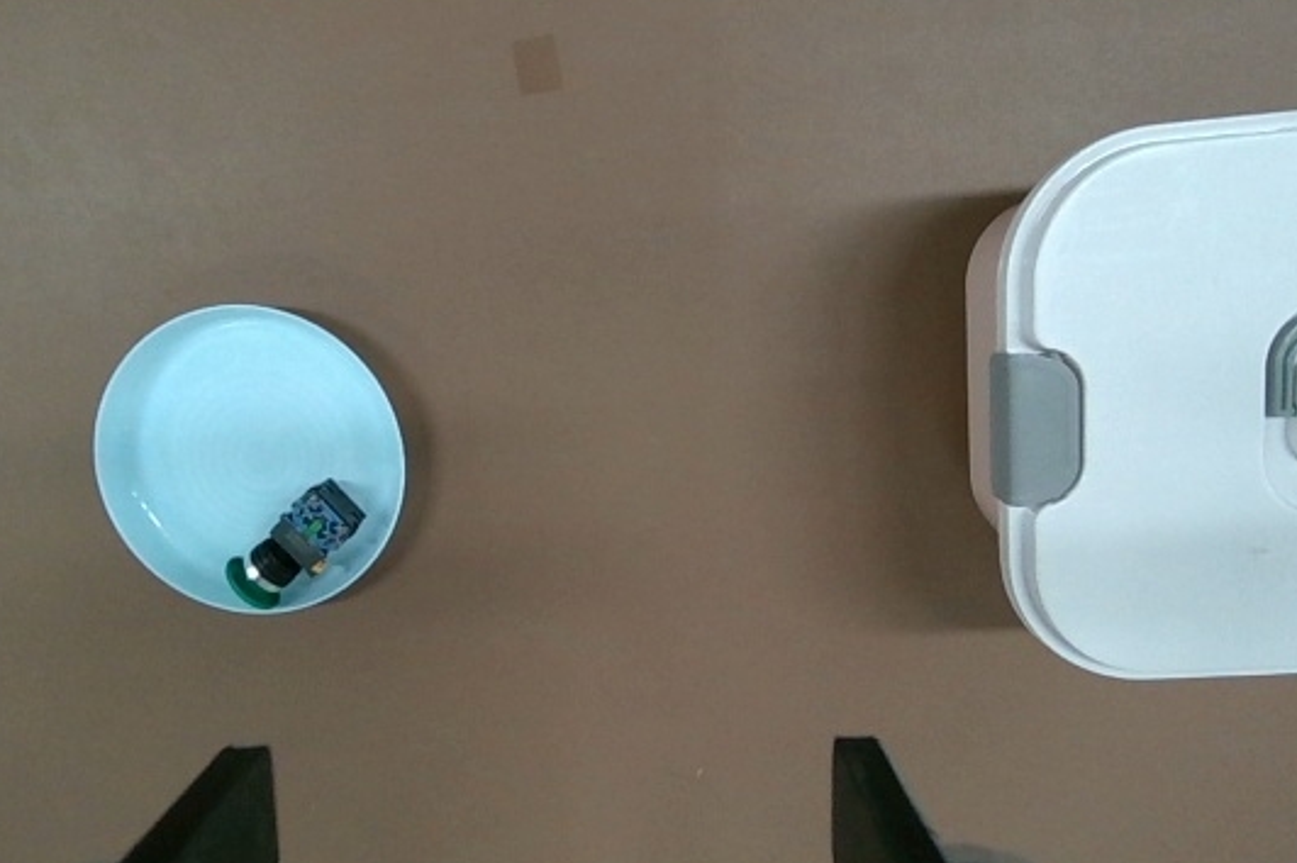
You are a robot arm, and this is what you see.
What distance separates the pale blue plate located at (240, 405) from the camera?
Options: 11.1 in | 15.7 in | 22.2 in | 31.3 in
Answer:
22.2 in
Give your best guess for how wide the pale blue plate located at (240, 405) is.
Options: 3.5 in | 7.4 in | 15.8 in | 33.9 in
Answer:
7.4 in
